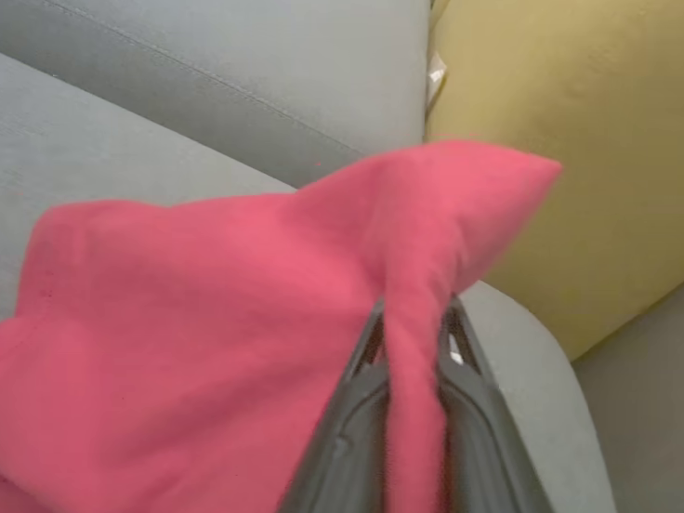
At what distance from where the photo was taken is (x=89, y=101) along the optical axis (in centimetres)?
36.5

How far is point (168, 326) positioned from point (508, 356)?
0.997 ft

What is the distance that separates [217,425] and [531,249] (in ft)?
1.505

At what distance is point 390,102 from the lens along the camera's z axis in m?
0.643

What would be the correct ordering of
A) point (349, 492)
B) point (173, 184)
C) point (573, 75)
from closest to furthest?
point (349, 492) → point (173, 184) → point (573, 75)

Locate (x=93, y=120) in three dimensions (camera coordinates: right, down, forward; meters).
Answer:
(-0.168, -0.093, 0.341)

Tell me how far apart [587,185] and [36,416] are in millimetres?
463

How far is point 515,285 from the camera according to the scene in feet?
1.760

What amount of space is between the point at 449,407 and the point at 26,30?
1.954ft

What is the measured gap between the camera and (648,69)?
0.367 m

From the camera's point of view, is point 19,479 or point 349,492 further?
point 19,479

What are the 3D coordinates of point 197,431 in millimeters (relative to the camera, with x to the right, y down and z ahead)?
(-35, 44, 118)

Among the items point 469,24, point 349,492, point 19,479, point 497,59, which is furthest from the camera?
point 469,24

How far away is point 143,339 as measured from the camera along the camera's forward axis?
14.7cm

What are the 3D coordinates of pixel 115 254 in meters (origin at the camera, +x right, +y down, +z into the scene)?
(-0.078, -0.001, 0.172)

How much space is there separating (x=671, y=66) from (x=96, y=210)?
0.439m

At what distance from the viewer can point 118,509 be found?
0.116m

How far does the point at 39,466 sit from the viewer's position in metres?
0.131

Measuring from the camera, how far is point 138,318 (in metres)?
0.153

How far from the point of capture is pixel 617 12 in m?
0.377

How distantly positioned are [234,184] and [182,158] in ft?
0.131

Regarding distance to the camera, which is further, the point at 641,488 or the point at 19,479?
the point at 641,488

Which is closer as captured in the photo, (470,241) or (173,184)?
(470,241)
